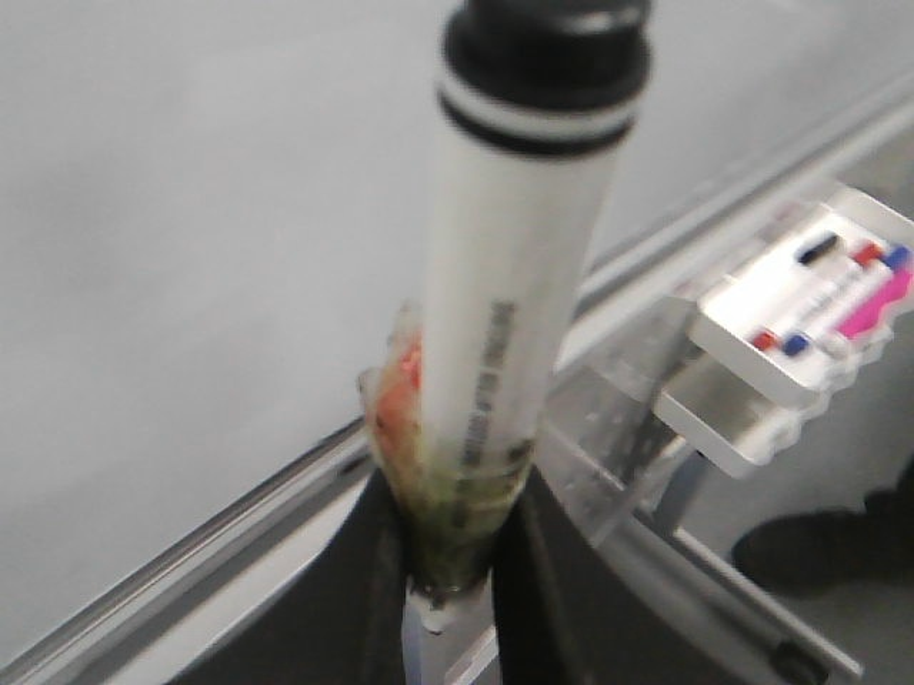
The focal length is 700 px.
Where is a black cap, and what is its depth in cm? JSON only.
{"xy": [563, 56], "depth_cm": 4.8}
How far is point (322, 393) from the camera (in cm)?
19.8
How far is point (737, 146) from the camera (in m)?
0.306
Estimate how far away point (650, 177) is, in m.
0.266
